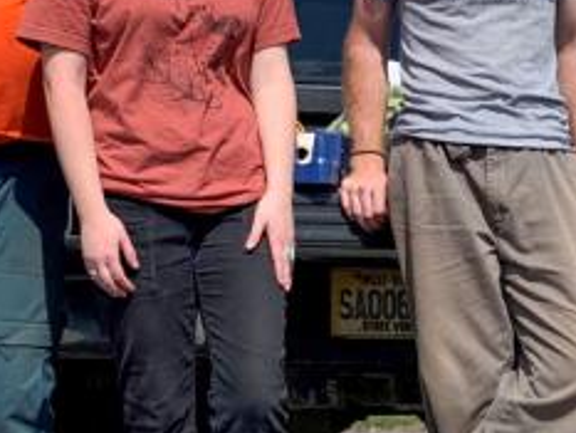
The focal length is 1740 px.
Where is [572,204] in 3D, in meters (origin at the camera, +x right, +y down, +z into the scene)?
(0.59, -0.03, 3.62)

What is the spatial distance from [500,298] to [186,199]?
27.5 inches

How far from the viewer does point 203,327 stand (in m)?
3.57

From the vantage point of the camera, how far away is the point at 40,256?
12.1ft

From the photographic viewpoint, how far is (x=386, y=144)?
3864 millimetres

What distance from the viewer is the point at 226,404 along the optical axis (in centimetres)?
349

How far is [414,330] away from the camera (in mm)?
4043

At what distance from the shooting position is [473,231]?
3.58 meters

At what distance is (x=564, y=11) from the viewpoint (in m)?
3.71

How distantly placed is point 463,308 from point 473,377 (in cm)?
15

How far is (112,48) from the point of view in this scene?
3463mm

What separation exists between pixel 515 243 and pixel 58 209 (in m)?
0.97

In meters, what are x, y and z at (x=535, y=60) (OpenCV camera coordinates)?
(0.52, -0.33, 3.63)

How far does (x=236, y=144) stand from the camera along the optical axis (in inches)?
138

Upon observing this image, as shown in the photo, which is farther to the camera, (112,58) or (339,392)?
(339,392)

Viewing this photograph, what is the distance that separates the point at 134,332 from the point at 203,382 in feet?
2.22

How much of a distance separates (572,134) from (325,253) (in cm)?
70

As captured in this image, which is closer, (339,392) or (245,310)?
(245,310)

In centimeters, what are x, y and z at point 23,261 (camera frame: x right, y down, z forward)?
(-55, 9, 364)

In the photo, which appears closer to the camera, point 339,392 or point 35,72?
point 35,72

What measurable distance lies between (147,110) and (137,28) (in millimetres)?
163
